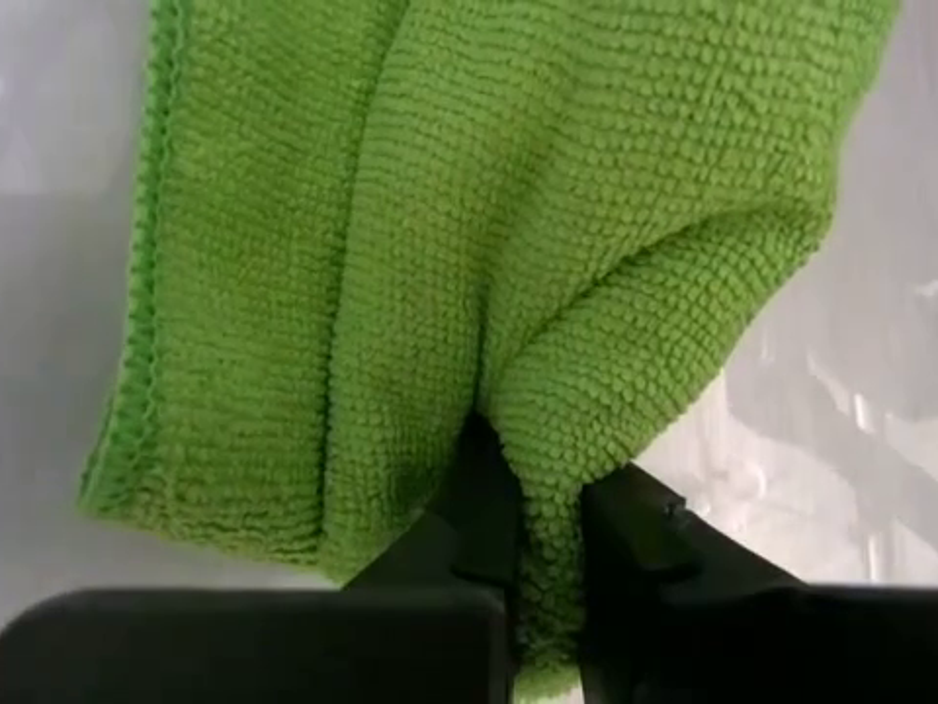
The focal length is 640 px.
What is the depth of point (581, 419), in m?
0.081
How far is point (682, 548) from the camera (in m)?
0.065
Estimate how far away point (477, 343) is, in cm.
9.4
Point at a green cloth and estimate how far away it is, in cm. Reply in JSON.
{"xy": [493, 255], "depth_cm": 9.1}
